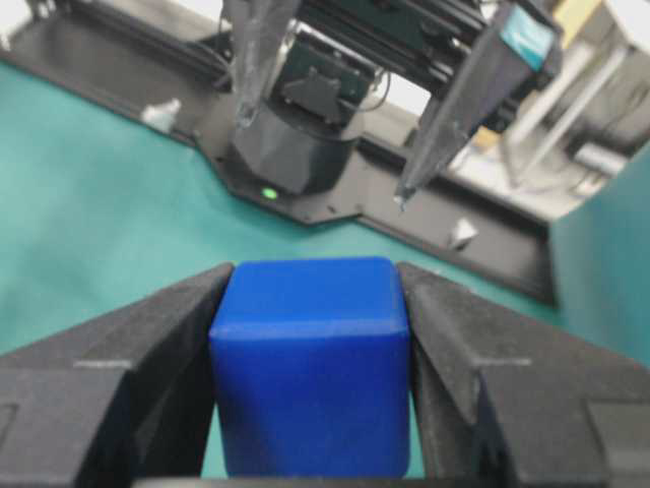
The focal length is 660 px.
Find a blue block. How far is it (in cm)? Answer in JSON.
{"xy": [310, 334], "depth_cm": 12.3}
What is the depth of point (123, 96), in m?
0.666
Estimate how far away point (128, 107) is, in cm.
64.9
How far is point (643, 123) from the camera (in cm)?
184.8
